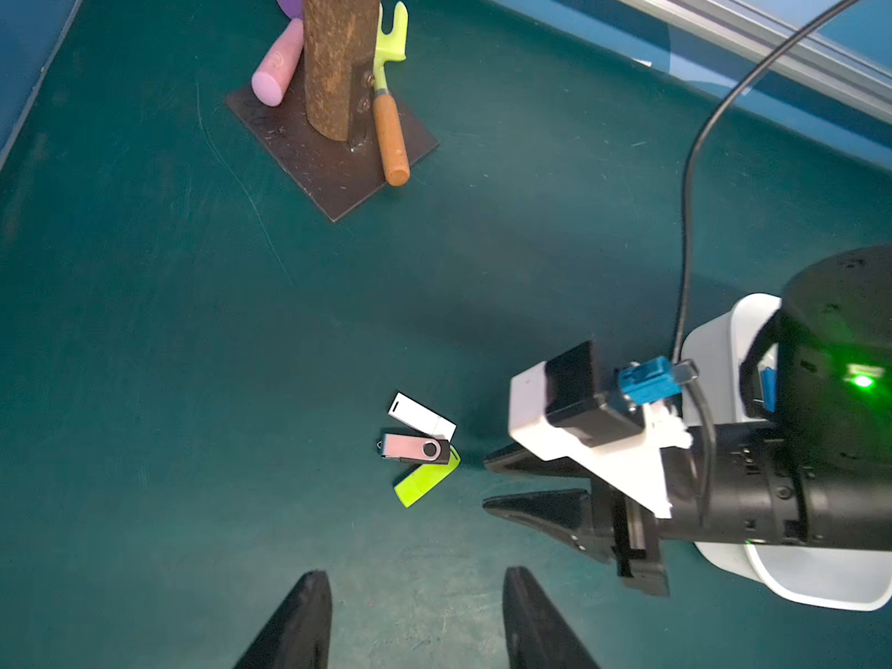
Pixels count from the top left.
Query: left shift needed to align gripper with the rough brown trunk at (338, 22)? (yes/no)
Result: Yes
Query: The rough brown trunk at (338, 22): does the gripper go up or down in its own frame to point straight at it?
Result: up
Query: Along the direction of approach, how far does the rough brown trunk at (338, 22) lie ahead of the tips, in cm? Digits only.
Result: 25.4
